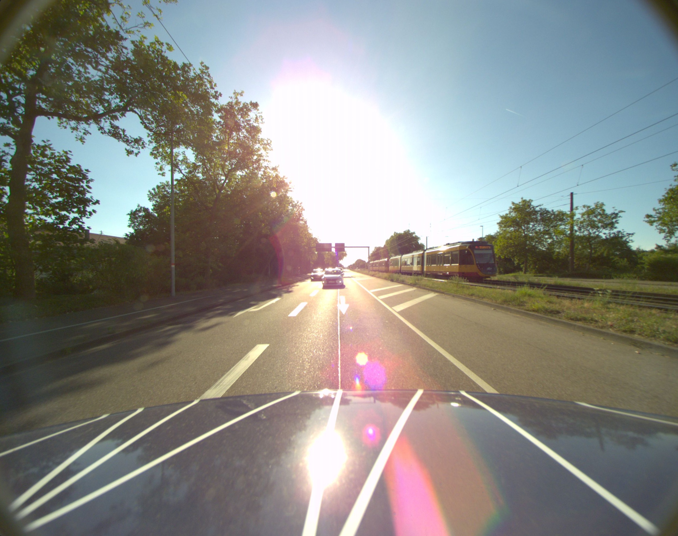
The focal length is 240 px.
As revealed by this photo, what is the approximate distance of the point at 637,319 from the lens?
230 inches

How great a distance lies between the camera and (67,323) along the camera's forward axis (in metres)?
7.07

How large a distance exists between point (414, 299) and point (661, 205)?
29.5 metres

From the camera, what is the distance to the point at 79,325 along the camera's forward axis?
271 inches

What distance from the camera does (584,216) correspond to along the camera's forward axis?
28949mm

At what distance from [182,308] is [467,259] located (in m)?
21.2

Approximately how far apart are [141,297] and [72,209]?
6.33 meters

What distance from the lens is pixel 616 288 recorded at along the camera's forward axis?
13209 millimetres

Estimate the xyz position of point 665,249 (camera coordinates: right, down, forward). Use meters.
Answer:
(50.02, -3.21, 36.65)

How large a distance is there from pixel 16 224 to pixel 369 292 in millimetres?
14459

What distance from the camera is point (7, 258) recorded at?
24.3 ft

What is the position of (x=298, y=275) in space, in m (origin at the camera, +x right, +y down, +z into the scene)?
(-7.51, 0.85, 42.99)

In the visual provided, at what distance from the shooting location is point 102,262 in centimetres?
1103

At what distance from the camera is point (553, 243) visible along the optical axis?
39.4 metres

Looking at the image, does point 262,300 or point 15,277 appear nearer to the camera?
point 15,277

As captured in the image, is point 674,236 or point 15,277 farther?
point 674,236

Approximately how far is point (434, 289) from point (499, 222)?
3713 cm

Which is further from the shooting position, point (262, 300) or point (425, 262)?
point (425, 262)

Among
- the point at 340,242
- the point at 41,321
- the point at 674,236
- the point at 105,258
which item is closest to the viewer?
the point at 41,321

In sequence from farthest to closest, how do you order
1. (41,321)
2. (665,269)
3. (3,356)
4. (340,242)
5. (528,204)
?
1. (340,242)
2. (528,204)
3. (665,269)
4. (41,321)
5. (3,356)

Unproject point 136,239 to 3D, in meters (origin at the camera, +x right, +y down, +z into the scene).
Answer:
(-30.36, -4.62, 35.47)

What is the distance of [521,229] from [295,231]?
40.5 meters

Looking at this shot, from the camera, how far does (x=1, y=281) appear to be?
691 centimetres
